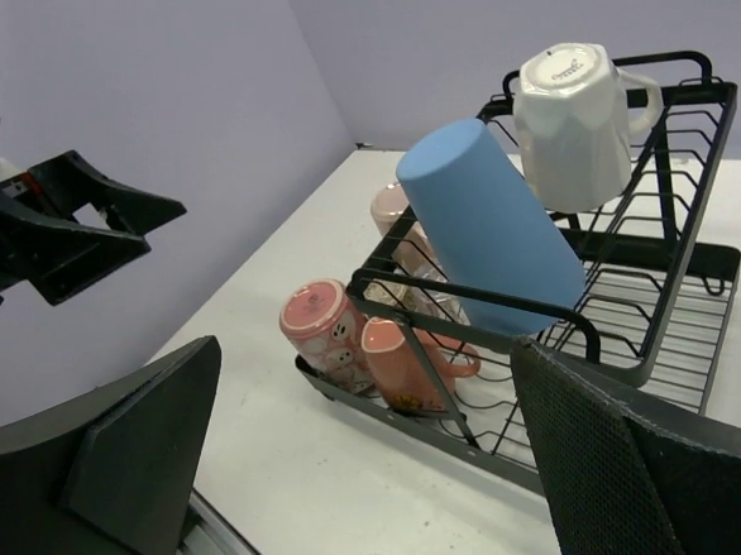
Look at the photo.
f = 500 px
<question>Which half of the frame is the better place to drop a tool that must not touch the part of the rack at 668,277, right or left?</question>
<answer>Left.</answer>
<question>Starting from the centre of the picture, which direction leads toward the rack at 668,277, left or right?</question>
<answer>Right.</answer>
